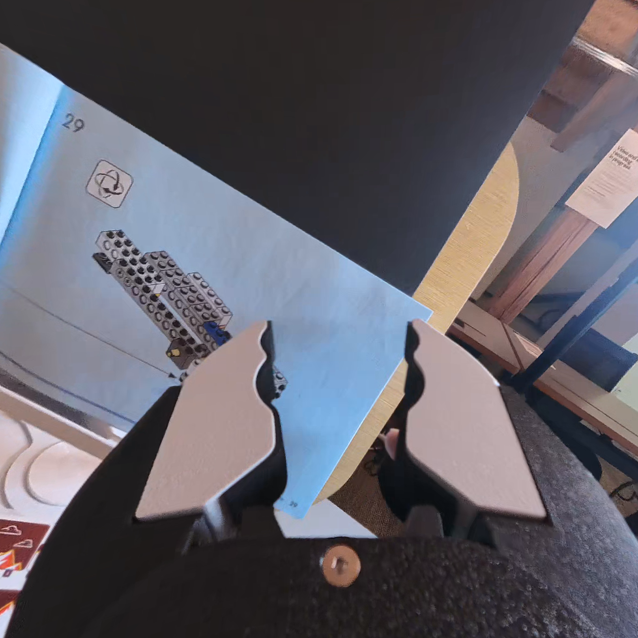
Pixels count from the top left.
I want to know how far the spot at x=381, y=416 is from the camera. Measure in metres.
0.150m

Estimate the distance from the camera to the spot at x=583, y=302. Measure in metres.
3.278m

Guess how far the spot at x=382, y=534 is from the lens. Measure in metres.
1.196m

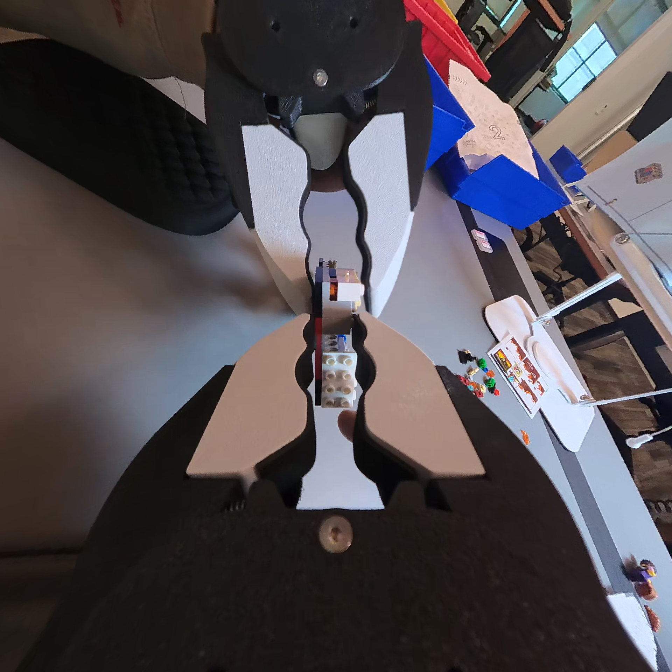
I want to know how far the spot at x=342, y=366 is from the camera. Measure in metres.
0.132m

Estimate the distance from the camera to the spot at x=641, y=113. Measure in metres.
1.393m

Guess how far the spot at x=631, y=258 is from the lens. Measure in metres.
0.315m

